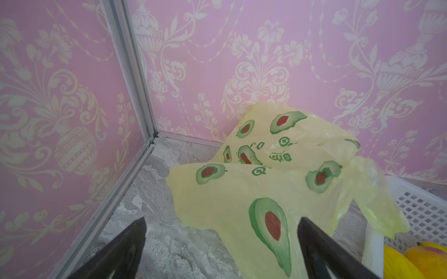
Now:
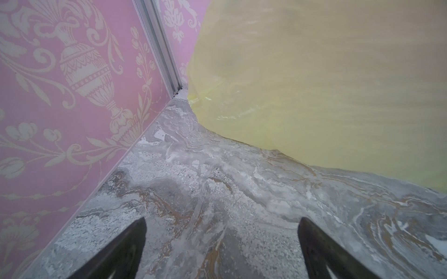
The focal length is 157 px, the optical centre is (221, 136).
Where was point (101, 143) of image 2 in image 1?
[80, 206]
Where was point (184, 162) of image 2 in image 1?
[158, 237]
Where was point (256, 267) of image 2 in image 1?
out of view
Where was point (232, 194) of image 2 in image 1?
[192, 271]
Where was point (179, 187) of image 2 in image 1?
[154, 262]
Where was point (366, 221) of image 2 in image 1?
out of view
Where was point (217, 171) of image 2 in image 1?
[183, 248]
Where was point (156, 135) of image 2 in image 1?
[133, 202]
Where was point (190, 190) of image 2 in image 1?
[162, 266]
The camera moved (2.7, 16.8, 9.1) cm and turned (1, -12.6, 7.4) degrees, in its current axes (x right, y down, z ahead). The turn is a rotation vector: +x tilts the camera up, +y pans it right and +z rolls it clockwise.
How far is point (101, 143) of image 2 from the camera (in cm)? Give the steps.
In image 1: (80, 206)
Lens distortion: small, but non-square pixels can throw off triangulation
Estimated depth ~ 30.3 cm
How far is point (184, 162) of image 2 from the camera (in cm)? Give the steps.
In image 1: (158, 237)
Lens distortion: small, but non-square pixels can throw off triangulation
Estimated depth ~ 24.0 cm
